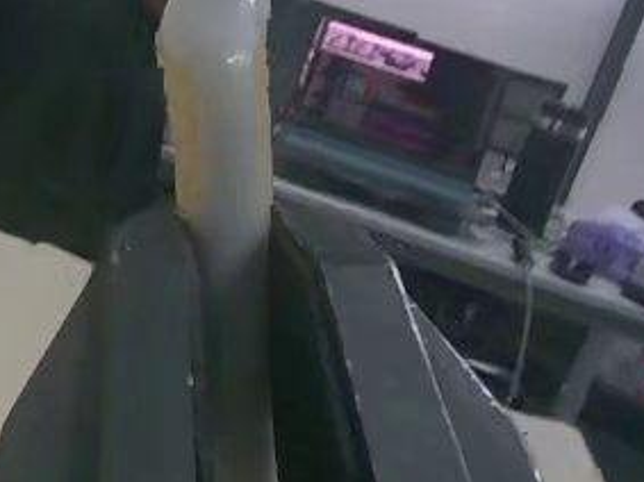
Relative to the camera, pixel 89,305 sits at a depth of 7.2 centimetres.
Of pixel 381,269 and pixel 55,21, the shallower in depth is pixel 381,269.
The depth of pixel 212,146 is 8.8 centimetres.
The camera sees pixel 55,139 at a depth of 85.0 centimetres.
